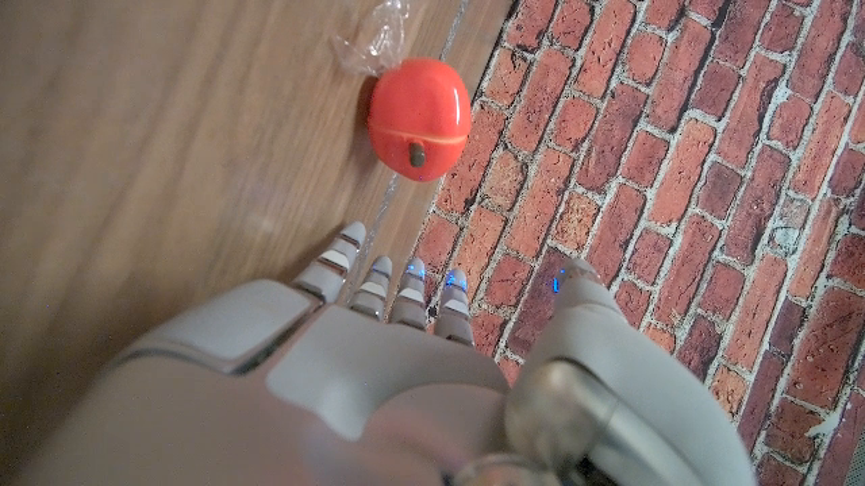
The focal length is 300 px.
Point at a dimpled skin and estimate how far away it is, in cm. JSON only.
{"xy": [419, 107], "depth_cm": 14.8}
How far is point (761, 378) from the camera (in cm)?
51.8
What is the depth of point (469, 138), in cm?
52.6
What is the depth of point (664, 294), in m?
0.52
